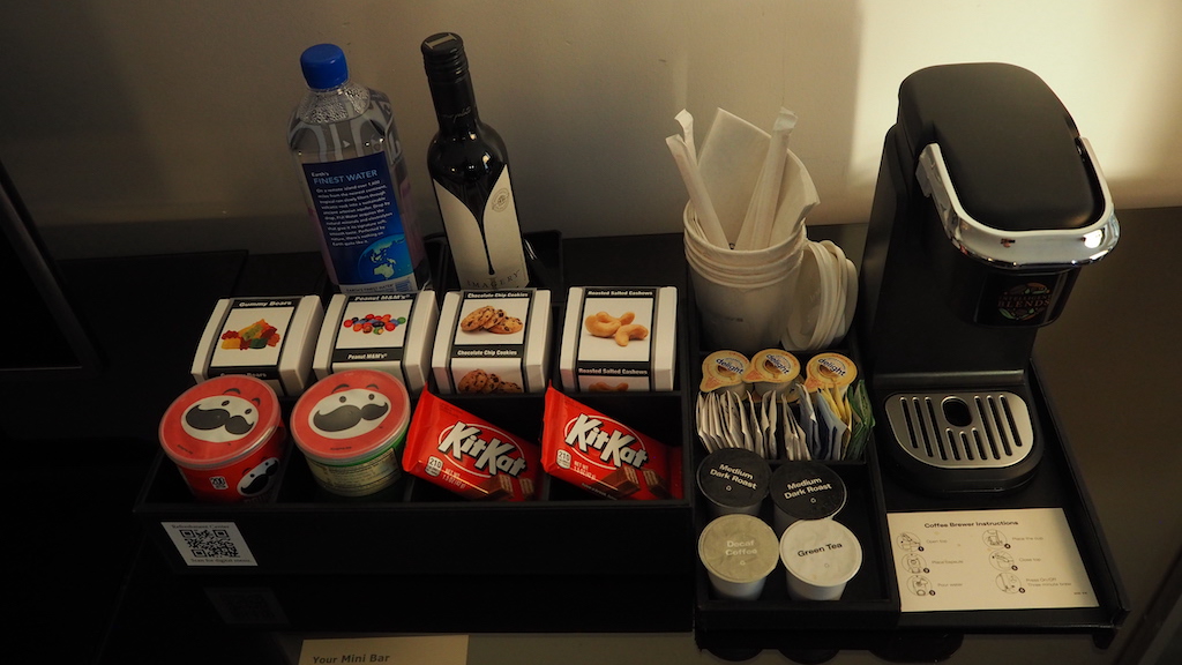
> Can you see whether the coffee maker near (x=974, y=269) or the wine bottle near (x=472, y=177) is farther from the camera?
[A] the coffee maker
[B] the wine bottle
[B] the wine bottle
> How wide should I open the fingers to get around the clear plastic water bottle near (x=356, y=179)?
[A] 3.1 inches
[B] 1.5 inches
[A] 3.1 inches
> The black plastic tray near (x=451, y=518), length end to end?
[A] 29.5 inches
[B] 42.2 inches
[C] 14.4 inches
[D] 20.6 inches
[C] 14.4 inches
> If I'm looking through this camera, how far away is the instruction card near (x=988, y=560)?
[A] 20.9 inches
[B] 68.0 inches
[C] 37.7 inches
[C] 37.7 inches
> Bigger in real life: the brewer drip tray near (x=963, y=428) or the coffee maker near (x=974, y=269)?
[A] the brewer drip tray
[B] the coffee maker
[B] the coffee maker
